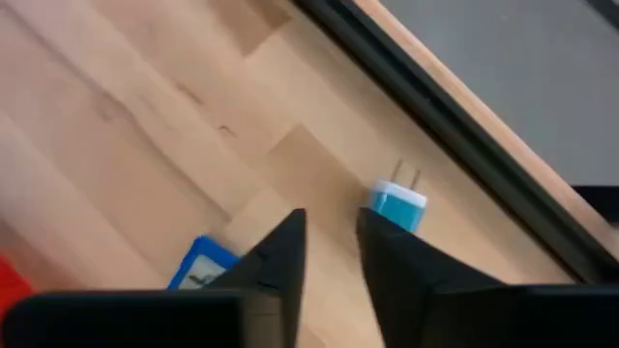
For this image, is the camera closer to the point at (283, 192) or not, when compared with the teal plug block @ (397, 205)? nope
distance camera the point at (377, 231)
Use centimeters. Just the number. 8.5
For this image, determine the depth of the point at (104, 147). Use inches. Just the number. 7.9
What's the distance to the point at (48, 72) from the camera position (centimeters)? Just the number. 20.3
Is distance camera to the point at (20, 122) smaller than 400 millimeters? yep
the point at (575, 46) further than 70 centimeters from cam yep
